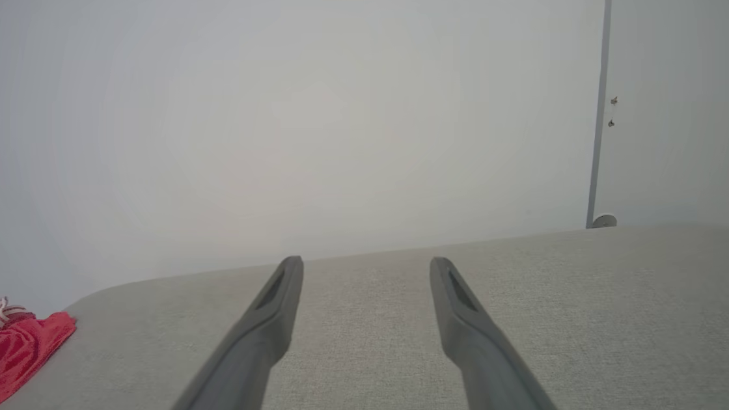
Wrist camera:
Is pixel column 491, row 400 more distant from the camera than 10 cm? no
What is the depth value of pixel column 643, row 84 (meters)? 0.538
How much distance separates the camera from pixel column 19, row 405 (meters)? 0.321
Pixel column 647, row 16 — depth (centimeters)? 50.2
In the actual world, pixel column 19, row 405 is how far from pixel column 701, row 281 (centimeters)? 72.9
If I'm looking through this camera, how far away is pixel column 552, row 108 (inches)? 20.4
